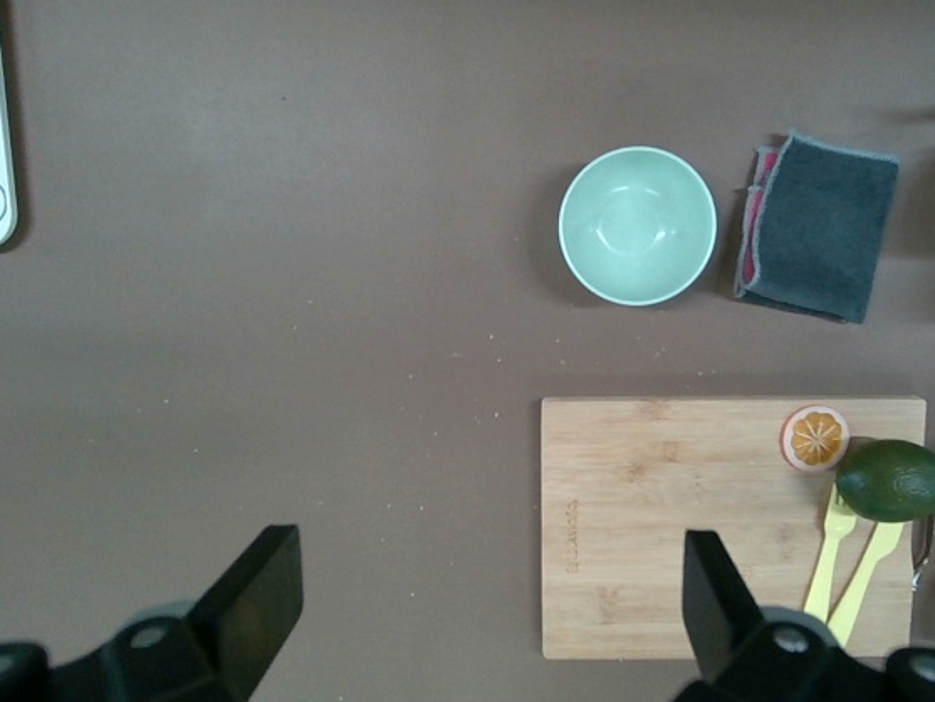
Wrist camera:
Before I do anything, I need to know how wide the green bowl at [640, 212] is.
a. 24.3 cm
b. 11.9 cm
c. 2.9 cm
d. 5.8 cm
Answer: b
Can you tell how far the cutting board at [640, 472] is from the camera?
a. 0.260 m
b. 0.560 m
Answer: b
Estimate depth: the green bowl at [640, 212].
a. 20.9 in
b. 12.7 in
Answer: a
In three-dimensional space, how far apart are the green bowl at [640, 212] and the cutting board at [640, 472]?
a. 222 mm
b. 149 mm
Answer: a
